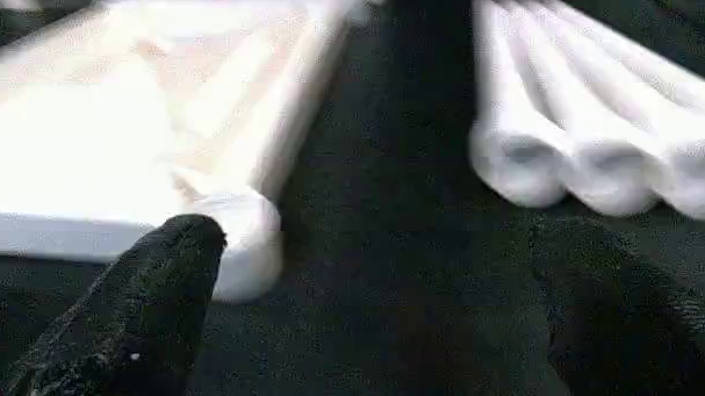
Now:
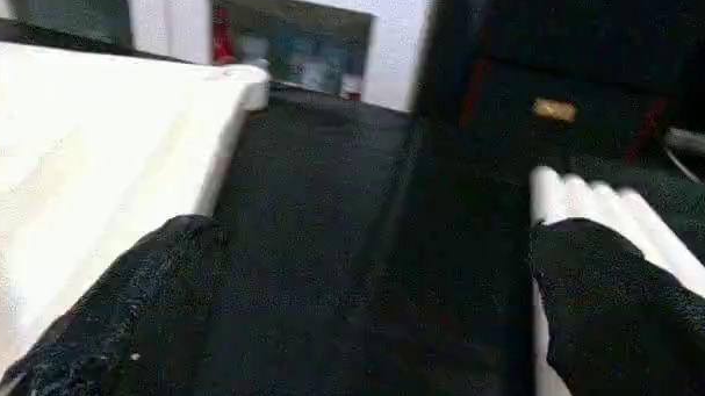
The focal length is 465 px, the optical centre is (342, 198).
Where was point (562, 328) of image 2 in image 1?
on the gripper
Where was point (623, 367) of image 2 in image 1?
on the gripper
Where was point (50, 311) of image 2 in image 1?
[172, 102]
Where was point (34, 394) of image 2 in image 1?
on the gripper
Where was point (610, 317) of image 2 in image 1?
on the gripper
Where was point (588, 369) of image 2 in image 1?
on the gripper
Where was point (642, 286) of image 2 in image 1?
on the gripper
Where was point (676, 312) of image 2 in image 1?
on the gripper
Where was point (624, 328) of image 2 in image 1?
on the gripper
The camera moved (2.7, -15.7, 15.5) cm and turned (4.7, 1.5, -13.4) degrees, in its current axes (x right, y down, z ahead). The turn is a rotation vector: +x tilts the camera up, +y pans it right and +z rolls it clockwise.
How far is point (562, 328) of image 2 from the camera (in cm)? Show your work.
Match in image 1: it moves with the camera, so can't triangulate
Depth by eye ~ 8.5 cm
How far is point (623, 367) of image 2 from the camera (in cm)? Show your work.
Match in image 1: it moves with the camera, so can't triangulate
Depth by eye ~ 7.1 cm
